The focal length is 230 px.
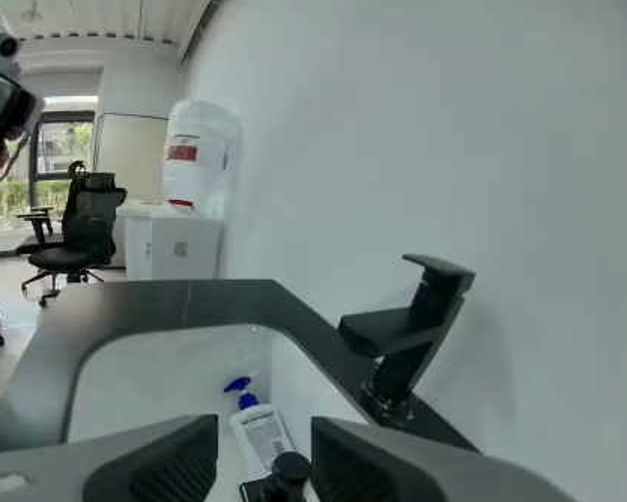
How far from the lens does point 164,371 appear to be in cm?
24.9

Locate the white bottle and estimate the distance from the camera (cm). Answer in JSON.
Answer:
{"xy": [260, 436], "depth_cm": 24.5}

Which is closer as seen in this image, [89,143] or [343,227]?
[343,227]

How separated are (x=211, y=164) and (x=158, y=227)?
33.9cm

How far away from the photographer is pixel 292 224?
568 millimetres

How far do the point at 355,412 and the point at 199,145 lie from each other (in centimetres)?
99.4

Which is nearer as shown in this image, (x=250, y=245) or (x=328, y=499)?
(x=328, y=499)

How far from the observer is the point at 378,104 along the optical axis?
1.314 ft

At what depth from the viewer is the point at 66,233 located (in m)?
1.240

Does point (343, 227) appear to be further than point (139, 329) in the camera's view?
Yes

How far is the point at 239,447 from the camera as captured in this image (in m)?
0.229

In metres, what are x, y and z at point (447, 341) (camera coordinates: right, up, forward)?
(0.185, -0.112, 0.278)

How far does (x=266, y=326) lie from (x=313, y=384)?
0.444 feet

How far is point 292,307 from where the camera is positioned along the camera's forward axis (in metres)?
0.463

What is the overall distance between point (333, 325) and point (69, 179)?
8.218ft

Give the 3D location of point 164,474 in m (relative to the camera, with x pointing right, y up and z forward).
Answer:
(-0.047, -0.073, 0.041)

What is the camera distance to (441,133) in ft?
1.041

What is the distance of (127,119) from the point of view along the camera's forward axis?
2150mm
